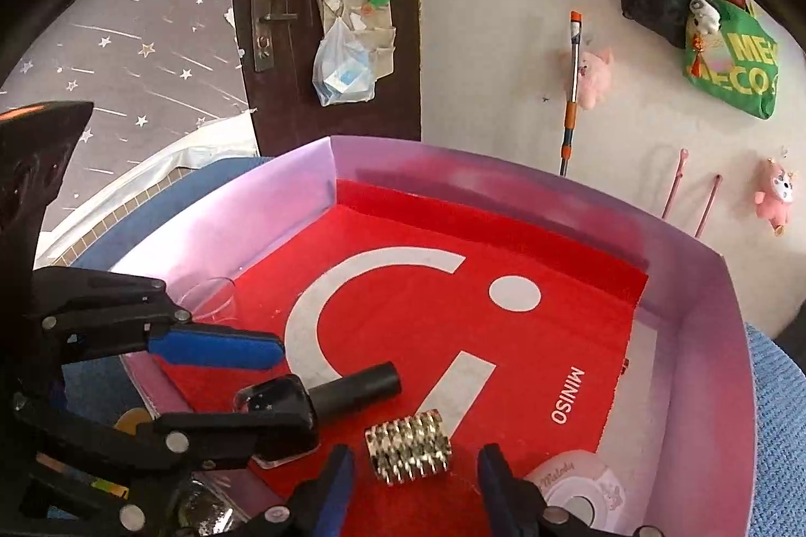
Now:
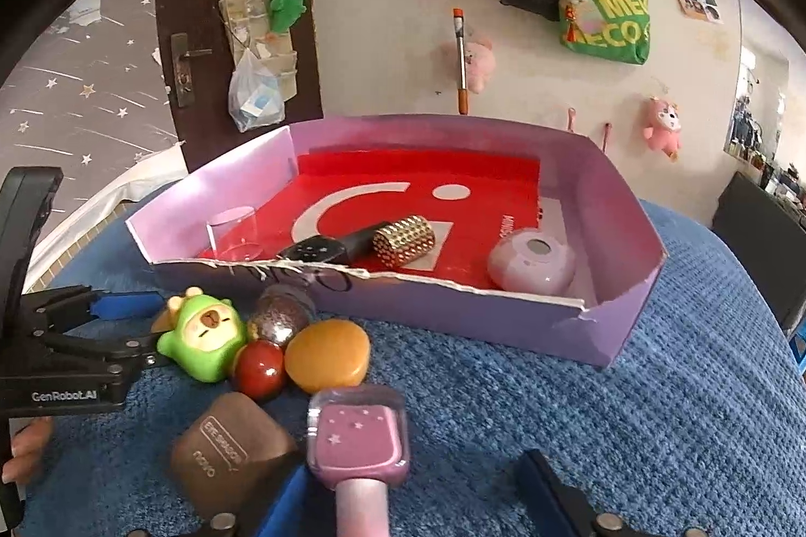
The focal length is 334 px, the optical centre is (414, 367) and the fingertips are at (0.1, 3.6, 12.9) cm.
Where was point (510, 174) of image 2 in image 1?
[602, 279]
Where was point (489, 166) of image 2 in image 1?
[577, 259]
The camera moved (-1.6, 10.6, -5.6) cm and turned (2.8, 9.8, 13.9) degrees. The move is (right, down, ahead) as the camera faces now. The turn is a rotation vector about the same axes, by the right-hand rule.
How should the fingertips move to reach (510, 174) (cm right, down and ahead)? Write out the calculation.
In image 1: (602, 279)
Lens distortion: too large to triangulate
Depth ≈ 25.8 cm
Right of the camera ≈ 8.7 cm
Down from the camera ≈ -17.6 cm
Offset = (right, down, depth) - fingertips = (8.7, -17.6, 25.8) - (0.1, 3.6, 12.9) = (8.6, -21.2, 12.9) cm
Between the fingers? no
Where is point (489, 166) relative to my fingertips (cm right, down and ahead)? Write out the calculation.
In image 1: (577, 259)
Lens distortion: too large to triangulate
Depth ≈ 25.9 cm
Right of the camera ≈ 6.9 cm
Down from the camera ≈ -18.3 cm
Offset = (right, down, depth) - fingertips = (6.9, -18.3, 25.9) - (0.1, 3.6, 12.9) = (6.8, -21.9, 13.0) cm
Between the fingers? no
